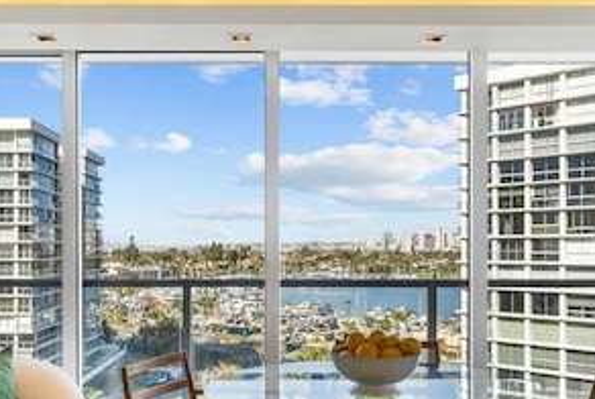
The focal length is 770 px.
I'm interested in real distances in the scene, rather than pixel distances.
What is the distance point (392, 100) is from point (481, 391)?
1.84 meters

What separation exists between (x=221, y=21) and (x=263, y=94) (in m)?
0.76

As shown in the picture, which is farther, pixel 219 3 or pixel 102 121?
pixel 102 121

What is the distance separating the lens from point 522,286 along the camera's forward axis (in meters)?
4.15

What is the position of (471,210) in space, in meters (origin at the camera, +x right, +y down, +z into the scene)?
(0.92, 0.06, 4.08)

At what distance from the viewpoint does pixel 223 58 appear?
4.16 metres

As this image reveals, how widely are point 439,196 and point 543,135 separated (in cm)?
64

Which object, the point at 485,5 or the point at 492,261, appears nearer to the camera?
the point at 485,5

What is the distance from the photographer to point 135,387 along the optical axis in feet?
13.6

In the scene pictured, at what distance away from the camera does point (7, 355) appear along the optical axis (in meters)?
3.37

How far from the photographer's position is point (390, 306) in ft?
13.8

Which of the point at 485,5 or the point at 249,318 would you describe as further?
the point at 249,318

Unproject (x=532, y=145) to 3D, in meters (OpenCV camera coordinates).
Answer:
(1.26, -0.29, 4.14)

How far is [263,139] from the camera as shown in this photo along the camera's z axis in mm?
4138

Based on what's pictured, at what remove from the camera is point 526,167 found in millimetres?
4150

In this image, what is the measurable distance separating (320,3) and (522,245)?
5.65ft

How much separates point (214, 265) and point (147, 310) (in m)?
0.45

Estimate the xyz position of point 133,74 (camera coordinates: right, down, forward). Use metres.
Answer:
(-0.89, -0.68, 4.18)

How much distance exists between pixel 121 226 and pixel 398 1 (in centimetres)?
187

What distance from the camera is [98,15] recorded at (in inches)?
134

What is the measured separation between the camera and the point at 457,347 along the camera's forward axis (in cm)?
414
